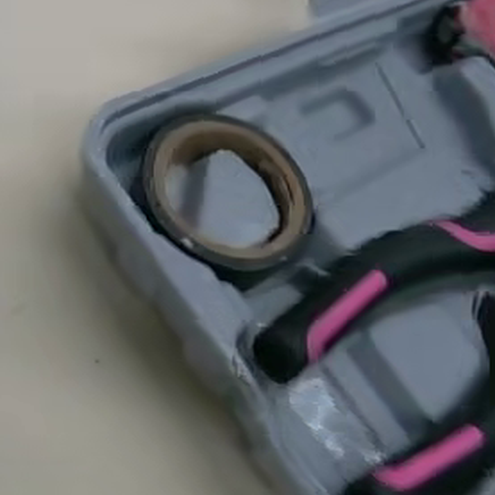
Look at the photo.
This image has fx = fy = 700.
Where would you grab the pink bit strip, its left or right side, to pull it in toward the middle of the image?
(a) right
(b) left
b
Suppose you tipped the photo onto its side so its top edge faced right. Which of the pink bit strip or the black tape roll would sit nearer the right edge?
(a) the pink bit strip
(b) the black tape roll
b
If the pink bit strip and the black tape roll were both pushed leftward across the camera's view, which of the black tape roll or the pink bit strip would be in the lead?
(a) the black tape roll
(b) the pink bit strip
a
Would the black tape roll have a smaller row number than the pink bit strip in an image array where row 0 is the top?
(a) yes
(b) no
a
